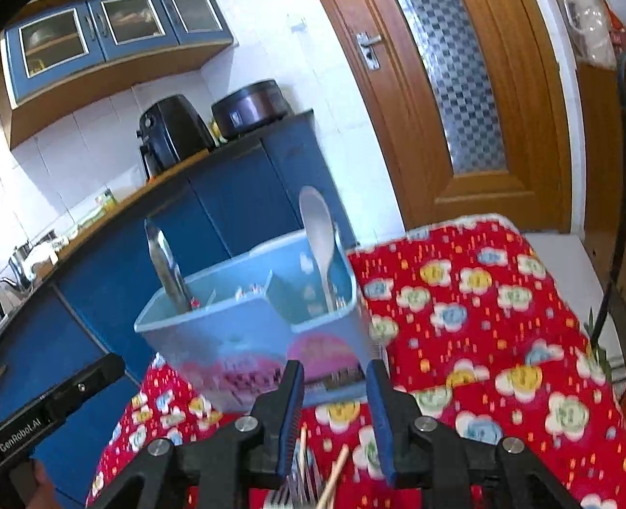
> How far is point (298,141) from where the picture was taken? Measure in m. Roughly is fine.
1.25 metres.
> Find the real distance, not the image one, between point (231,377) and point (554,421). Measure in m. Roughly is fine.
0.26 metres.
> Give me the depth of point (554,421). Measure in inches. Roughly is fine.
5 inches.
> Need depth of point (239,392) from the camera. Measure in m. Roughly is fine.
0.24 metres.
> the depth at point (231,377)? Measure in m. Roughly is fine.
0.22 metres.
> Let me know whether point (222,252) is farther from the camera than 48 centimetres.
Yep.
